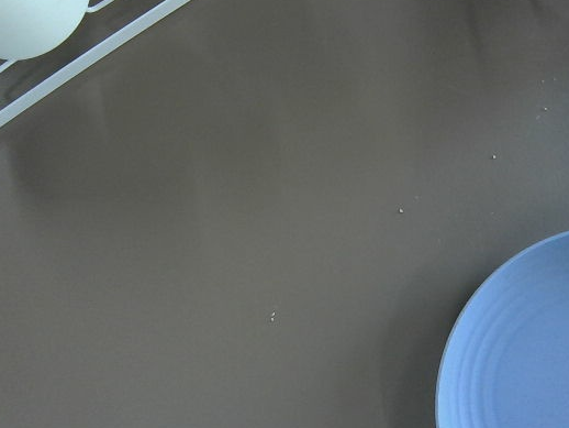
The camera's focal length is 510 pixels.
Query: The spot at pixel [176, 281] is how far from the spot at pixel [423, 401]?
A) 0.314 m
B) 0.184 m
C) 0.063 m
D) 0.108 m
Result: B
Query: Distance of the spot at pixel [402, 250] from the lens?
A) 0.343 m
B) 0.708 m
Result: A
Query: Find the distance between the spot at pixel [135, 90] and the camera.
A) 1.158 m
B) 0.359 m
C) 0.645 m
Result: B
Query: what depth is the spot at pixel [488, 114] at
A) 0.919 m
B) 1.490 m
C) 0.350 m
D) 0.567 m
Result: C
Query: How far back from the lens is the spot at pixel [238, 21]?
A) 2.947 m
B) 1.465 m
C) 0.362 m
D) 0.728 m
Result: C
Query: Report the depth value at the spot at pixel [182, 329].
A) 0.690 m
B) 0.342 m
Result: B
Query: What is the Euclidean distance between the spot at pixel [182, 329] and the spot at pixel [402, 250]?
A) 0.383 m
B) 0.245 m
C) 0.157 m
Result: C
